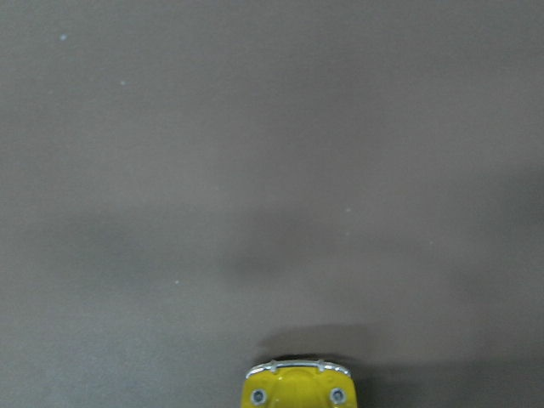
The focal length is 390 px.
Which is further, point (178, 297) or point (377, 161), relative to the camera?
point (178, 297)

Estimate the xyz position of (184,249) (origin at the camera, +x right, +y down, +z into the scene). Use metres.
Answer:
(-0.034, 0.017, 0.154)

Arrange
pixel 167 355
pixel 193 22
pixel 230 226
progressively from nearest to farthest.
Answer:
pixel 193 22 → pixel 230 226 → pixel 167 355

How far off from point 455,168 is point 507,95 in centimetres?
2.8

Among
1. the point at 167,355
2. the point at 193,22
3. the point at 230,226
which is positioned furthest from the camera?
the point at 167,355

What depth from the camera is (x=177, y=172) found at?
0.143m

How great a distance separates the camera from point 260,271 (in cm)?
15.7

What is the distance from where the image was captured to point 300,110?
0.439 ft

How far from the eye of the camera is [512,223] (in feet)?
0.483

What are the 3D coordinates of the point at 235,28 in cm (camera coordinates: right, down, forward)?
(-1.2, -5.6, 12.5)

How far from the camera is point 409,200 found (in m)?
0.145

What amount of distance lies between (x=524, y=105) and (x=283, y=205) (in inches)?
3.47

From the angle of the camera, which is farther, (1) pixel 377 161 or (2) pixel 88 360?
(2) pixel 88 360

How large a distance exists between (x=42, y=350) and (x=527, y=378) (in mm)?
216

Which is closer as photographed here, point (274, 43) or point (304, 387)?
point (274, 43)

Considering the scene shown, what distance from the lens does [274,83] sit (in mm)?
131

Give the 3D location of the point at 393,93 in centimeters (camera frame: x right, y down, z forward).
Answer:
(4.0, -3.7, 13.1)

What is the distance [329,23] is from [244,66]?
0.030 meters

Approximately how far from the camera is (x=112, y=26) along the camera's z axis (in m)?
0.125

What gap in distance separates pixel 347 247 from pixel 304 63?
0.229 feet

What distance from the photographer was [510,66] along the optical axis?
12.7 cm

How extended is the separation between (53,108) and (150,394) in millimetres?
131

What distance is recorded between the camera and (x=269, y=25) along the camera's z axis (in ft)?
0.408
